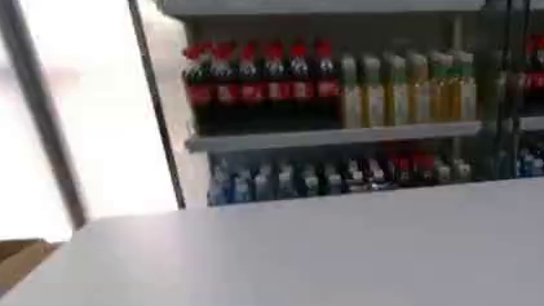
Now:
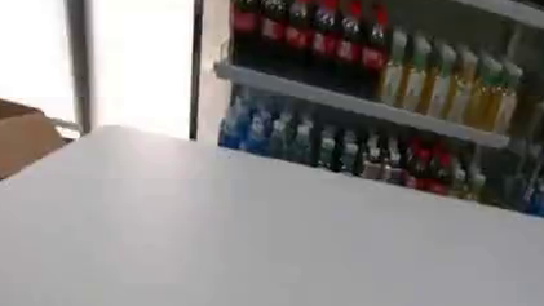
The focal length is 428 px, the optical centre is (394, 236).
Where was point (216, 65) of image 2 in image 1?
[186, 142]
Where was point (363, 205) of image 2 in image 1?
[352, 217]
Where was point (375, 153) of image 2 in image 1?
[358, 176]
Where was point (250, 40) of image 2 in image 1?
[210, 110]
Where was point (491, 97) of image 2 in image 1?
[451, 89]
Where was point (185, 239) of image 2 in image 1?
[189, 293]
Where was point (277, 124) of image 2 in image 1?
[258, 179]
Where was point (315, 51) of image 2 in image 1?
[274, 100]
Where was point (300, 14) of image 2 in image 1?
[250, 71]
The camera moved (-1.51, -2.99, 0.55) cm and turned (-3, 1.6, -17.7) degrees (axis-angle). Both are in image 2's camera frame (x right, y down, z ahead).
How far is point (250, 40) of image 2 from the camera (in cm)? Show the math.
Match in image 1: (210, 110)
Lens distortion: small
Without the rotation = (210, 110) rotated by (3, -1.6, 17.7) degrees = (244, 30)
Parallax in y = 30 - 40 = -10 px
Pixels from centre = 30 - 236 = -206 px
Depth = (focal length · move down - pixels from centre · move ahead) / parallax = (428 · (-2.99) - (-206) · 0.55) / (-10) = (-1279.72 - (-113.3)) / (-10) = -1166.42 / (-10) = 116.6 cm
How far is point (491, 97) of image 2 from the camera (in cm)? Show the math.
Match in image 1: (451, 89)
Lens distortion: small
Without the rotation = (451, 89) rotated by (3, -1.6, 17.7) degrees = (486, 88)
Parallax in y = 88 - 97 = -9 px, too small to triangulate
Estimated depth ≈ 129.5 cm
